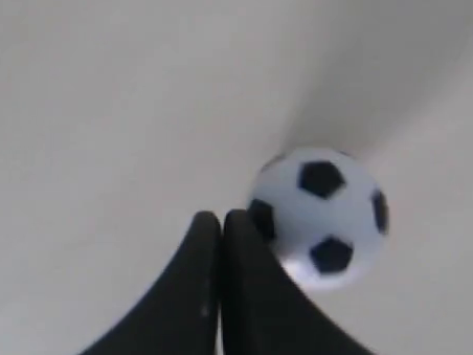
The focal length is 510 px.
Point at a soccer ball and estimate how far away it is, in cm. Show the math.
Location: (316, 205)
Edge pixels: (281, 156), (363, 273)
Span in the image = √((363 - 281)² + (273 - 156)²) = 143 px
True span ≈ 3.4 cm
Distance from the camera = focal length × true span / span in the image = 510 × 3.4 / 143 = 12.1 cm
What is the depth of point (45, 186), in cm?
14.1
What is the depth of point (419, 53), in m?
0.138
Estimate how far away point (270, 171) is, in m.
0.130
